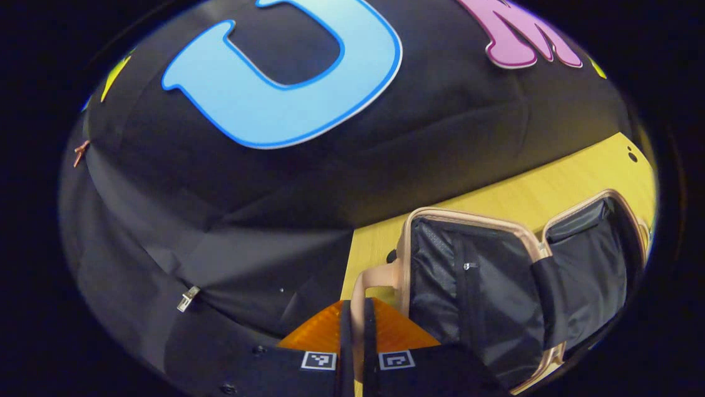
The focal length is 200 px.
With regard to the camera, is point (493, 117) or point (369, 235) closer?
point (493, 117)

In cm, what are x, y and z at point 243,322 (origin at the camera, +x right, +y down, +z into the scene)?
(-33.3, 41.5, 42.2)

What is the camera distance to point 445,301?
0.508 feet

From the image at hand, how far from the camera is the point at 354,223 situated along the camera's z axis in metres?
0.49

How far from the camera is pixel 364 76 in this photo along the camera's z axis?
0.626 ft

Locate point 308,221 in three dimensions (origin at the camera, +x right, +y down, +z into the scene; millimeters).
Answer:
(-102, 59, 453)

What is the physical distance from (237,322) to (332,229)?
445 mm

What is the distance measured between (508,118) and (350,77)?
249 mm

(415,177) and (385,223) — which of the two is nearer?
(415,177)

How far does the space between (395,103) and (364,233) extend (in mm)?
392

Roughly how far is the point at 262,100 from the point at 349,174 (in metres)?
0.19

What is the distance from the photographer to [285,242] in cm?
48.6

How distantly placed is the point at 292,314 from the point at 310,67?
0.66 meters

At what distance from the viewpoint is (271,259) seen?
478 mm

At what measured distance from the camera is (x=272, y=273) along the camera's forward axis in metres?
0.48

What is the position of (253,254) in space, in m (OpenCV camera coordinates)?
(-0.257, 0.161, 0.455)

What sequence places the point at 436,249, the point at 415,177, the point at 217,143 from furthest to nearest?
1. the point at 415,177
2. the point at 217,143
3. the point at 436,249

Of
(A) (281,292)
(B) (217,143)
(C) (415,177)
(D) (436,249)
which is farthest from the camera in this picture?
(A) (281,292)

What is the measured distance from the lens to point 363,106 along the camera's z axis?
0.742 feet

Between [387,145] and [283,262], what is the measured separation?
0.43 metres

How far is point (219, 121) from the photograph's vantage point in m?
0.22

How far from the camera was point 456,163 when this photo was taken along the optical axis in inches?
12.25

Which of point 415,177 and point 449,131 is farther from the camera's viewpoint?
point 415,177
